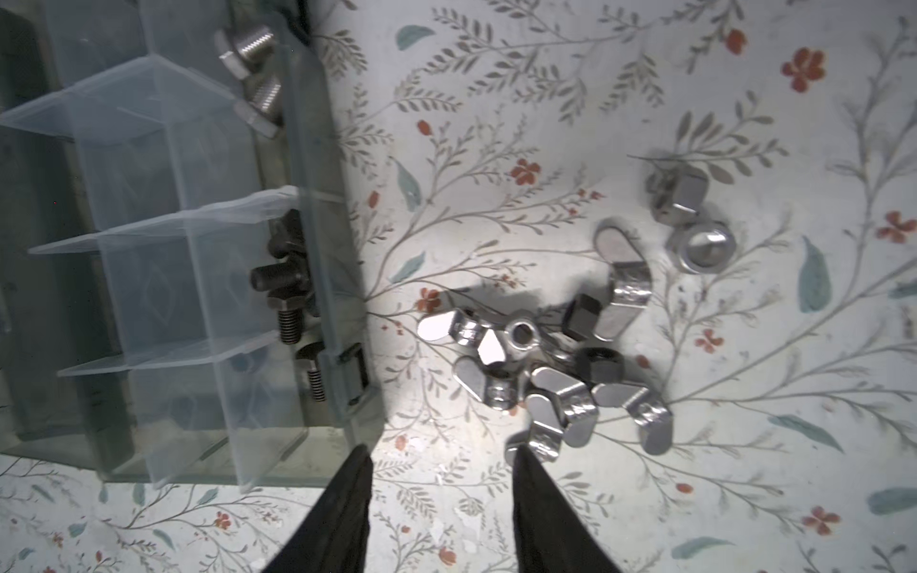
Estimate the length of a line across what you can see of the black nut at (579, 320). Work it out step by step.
Physical size ≈ 2.2 cm
Opposite edges: (573, 339), (588, 296)
Size in pixels = √((588 - 573)² + (339 - 296)²) = 46 px
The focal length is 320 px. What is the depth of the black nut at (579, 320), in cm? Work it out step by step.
Depth = focal length · physical size / size in pixels = 320 · 2.2 / 46 = 15.3 cm
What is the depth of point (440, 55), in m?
0.183
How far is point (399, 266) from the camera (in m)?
0.204
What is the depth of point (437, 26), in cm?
18.2
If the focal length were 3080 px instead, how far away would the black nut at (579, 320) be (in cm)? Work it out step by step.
Depth = focal length · physical size / size in pixels = 3080 · 2.2 / 46 = 147.3 cm
